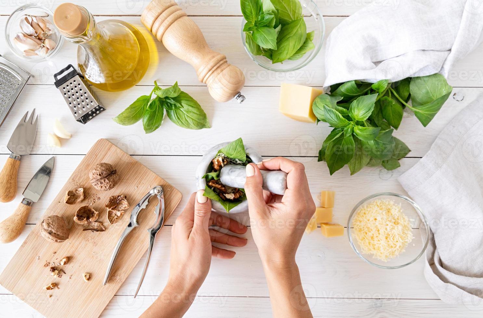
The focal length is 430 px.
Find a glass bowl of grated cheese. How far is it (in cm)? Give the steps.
Pixel: (388, 230)
Endpoints: (349, 216), (426, 245)
Span in the image = sqrt((426 - 349)^2 + (245 - 216)^2) = 82 px
Real span ≈ 11.4 cm
Depth = focal length * real span / span in the image = 430 * 11.4 / 82 = 59.8 cm
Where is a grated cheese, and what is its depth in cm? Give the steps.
Pixel: (382, 229)
Endpoints: (368, 204), (397, 255)
Span in the image = sqrt((397 - 368)^2 + (255 - 204)^2) = 59 px
Real span ≈ 8.1 cm
Depth = focal length * real span / span in the image = 430 * 8.1 / 59 = 59.0 cm
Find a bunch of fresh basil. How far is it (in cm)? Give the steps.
Pixel: (374, 119)
Endpoints: (319, 151), (447, 82)
Span in the image = sqrt((447 - 319)^2 + (151 - 82)^2) = 145 px
Real span ≈ 19.2 cm
Depth = focal length * real span / span in the image = 430 * 19.2 / 145 = 56.9 cm
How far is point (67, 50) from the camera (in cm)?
61.9
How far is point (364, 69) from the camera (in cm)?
56.7
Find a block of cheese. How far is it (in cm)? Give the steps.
Pixel: (298, 102)
Endpoints: (281, 83), (315, 119)
Span in the image = sqrt((315 - 281)^2 + (119 - 83)^2) = 50 px
Real span ≈ 6.7 cm
Depth = focal length * real span / span in the image = 430 * 6.7 / 50 = 57.6 cm
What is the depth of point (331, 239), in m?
0.61
